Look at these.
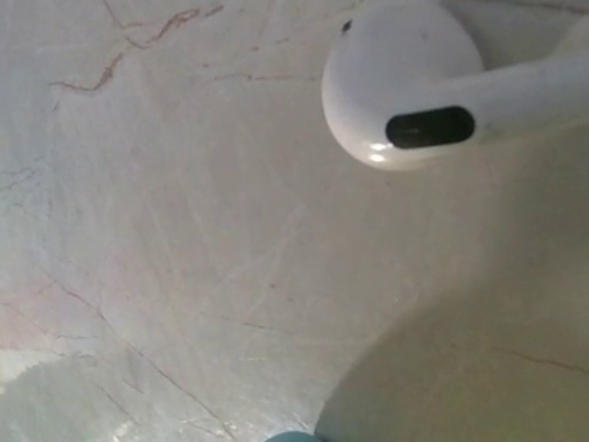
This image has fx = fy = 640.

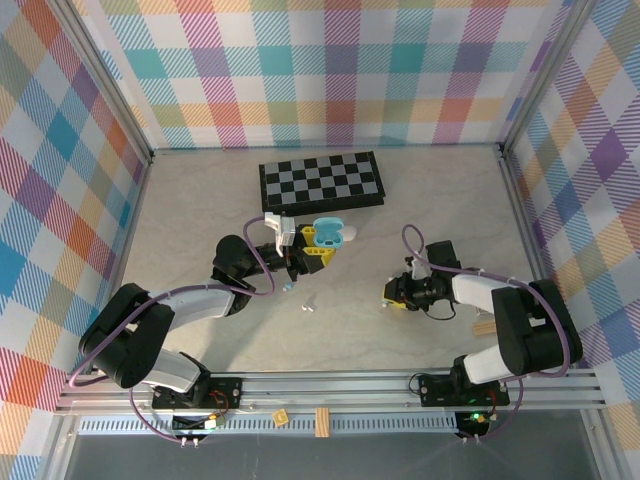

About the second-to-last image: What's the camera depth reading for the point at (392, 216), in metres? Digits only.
0.076
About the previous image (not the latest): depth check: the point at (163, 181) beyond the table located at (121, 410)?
Nope
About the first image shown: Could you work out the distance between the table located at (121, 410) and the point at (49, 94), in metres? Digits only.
0.074
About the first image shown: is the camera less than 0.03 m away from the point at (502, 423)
Nope
